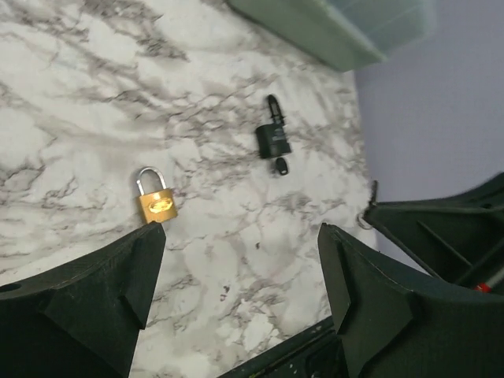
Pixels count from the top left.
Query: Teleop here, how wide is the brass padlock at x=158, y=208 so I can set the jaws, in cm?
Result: I'd say 3.5 cm.
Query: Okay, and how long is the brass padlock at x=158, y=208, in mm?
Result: close to 59 mm
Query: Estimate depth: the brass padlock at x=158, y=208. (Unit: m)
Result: Estimated at 0.308 m.
